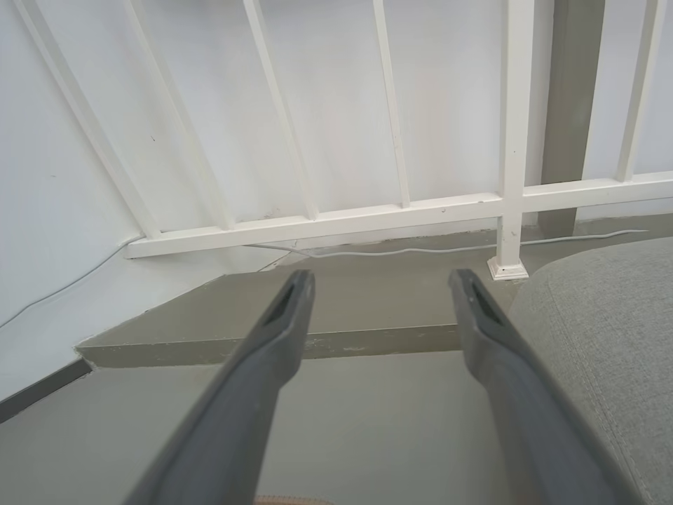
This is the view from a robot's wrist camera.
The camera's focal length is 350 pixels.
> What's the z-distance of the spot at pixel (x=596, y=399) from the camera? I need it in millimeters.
It's 222 millimeters away.
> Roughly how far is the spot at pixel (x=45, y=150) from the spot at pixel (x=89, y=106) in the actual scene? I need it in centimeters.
I'd say 12 centimeters.
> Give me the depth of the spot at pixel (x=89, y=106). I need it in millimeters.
It's about 674 millimeters away.
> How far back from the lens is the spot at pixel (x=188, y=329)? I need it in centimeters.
Close to 80 centimeters.
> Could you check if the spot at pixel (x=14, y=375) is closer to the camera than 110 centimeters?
yes
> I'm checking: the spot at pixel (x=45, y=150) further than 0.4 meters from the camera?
yes
